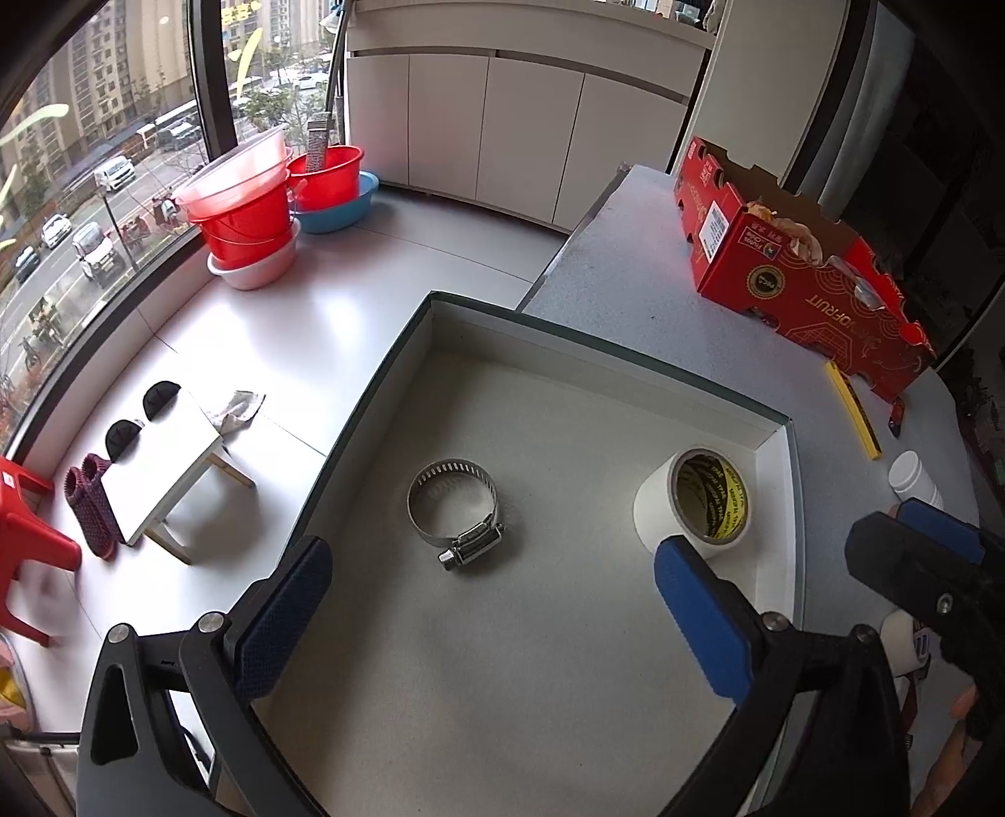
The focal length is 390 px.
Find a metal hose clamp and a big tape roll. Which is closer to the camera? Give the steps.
Metal hose clamp: at (479, 537), depth: about 14.0 cm
Big tape roll: at (696, 494), depth: about 16.6 cm
Compare the depths: 14.0 < 16.6
Closer: metal hose clamp
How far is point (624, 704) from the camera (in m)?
0.119
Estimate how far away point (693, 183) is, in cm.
30.2
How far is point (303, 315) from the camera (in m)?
0.925
